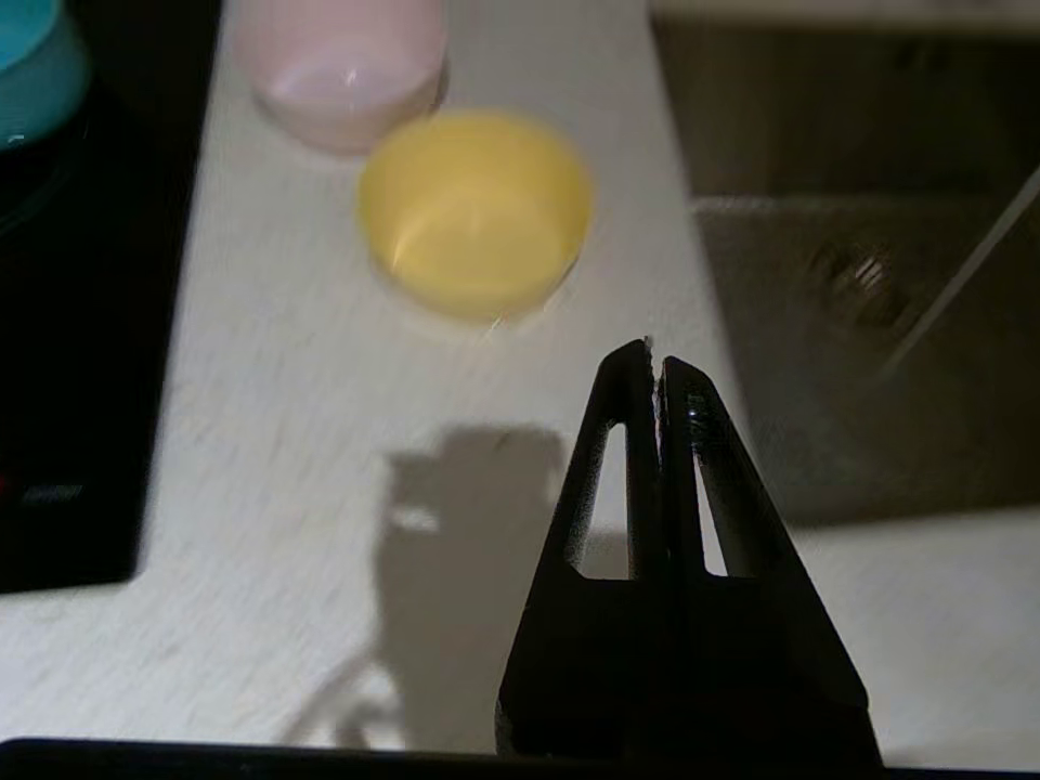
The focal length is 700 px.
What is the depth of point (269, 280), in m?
0.375
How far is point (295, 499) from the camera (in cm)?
32.6
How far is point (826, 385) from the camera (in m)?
0.628
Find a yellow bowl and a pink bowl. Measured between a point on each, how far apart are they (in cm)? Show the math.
Yellow bowl: pixel (475, 210), depth: about 40.1 cm
Pink bowl: pixel (341, 65), depth: about 44.1 cm
Gap across the image: about 13.8 cm
Depth gap = 44.1 - 40.1 = 4.0 cm
Distance = sqrt(gap across the image^2 + depth gap^2) = sqrt(13.8^2 + 4.0^2) = 14.4 cm
